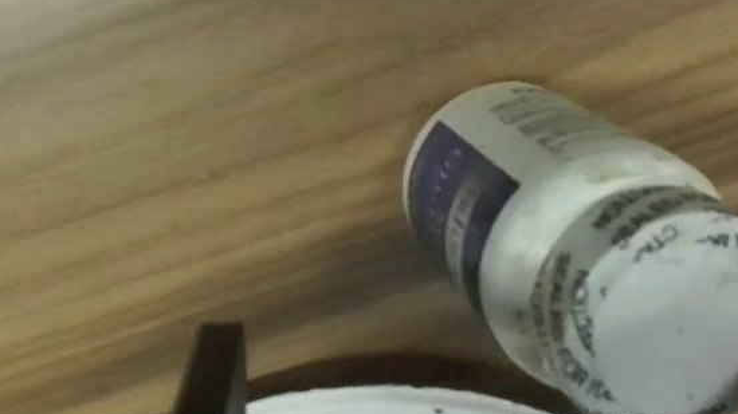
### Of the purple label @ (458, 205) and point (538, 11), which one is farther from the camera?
point (538, 11)

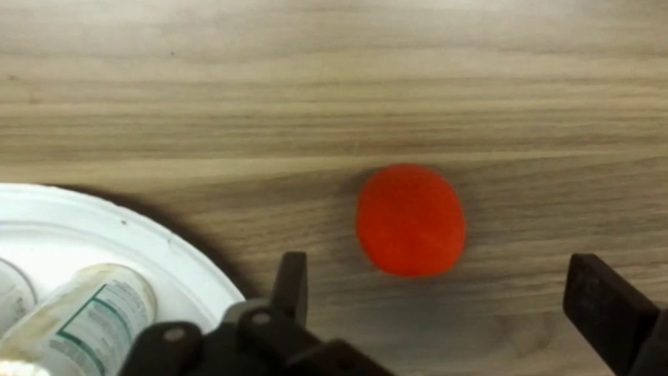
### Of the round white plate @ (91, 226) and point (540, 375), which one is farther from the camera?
point (540, 375)

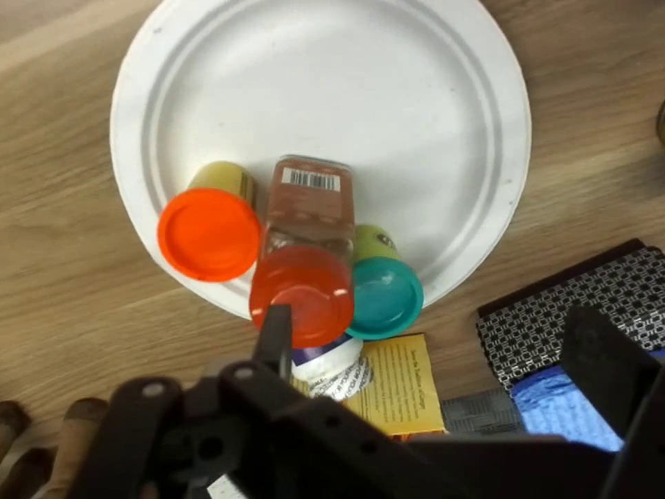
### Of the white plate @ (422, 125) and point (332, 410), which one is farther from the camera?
white plate @ (422, 125)

